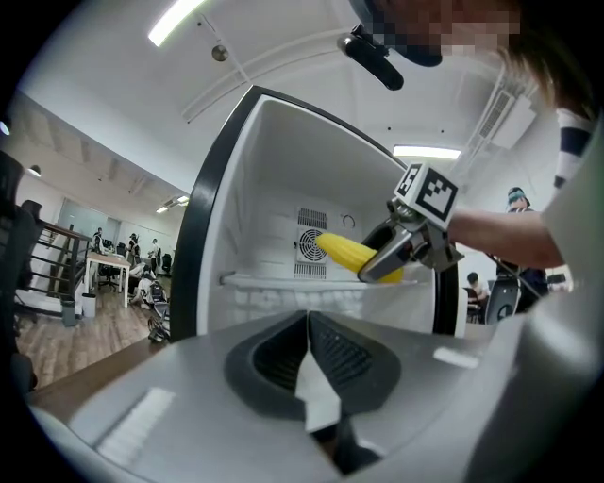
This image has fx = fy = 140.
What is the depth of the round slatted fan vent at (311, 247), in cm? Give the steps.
Actual size ≈ 8.8 cm
Edge pixels: (308, 229), (314, 262)
Size in the image = √((314 - 308)² + (262 - 229)²) = 34 px
Distance = focal length · actual size / size in the image = 140 · 8.8 / 34 = 36.2 cm
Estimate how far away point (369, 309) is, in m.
0.372
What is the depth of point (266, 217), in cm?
34.1
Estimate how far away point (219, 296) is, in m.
0.121
